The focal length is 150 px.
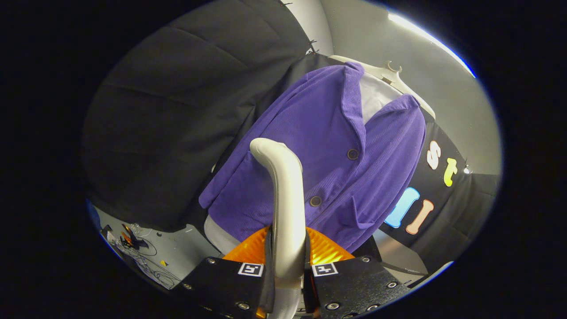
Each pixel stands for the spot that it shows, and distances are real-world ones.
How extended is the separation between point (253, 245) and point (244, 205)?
19.0 cm

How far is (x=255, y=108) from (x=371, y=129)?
796 mm

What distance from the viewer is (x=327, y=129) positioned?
0.257 meters

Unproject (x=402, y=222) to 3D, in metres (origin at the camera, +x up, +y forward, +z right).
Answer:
(-0.418, 0.633, 0.728)

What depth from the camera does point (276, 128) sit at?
280mm

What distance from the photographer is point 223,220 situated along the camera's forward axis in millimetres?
276

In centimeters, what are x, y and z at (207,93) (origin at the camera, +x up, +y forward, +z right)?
(42.4, 57.5, -41.2)

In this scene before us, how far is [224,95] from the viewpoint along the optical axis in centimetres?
66.5

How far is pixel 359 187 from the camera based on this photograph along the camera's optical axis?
0.225 m

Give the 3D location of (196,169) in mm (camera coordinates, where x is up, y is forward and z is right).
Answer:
(-32, 731, -537)

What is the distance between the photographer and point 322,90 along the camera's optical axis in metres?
0.257

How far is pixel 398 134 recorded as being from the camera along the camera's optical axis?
22.0cm

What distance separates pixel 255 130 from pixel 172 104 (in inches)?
22.13

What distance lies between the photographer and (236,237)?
10.48 inches

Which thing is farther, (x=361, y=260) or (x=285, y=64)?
(x=285, y=64)

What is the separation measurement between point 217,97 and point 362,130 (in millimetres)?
744

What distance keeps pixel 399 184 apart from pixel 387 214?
77 millimetres

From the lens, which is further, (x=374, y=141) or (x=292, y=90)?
(x=292, y=90)

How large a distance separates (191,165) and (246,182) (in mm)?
634

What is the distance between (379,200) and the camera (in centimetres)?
23.4

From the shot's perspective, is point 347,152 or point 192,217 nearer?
point 347,152

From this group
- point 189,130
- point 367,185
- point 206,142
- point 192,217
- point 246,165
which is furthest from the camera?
point 192,217

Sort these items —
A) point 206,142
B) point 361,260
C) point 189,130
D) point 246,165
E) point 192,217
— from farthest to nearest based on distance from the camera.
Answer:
point 192,217 > point 206,142 > point 189,130 > point 246,165 > point 361,260
